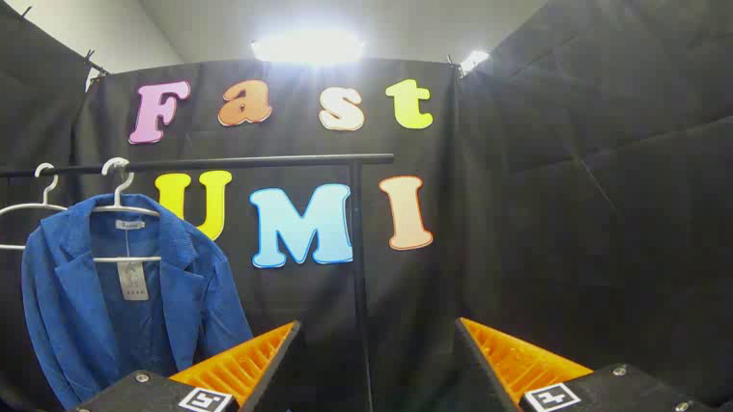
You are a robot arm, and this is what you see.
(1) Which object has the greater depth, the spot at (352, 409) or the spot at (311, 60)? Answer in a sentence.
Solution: That would be the spot at (311, 60).
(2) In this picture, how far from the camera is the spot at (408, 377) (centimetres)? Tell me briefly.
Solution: Roughly 101.7 cm.
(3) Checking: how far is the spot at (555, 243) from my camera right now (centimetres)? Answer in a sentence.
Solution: It's roughly 69.9 cm from the lens.
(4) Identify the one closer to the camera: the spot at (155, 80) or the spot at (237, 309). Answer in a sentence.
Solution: That's the spot at (237, 309).
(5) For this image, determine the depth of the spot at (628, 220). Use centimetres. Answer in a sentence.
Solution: The spot at (628, 220) sits about 47.9 cm away.
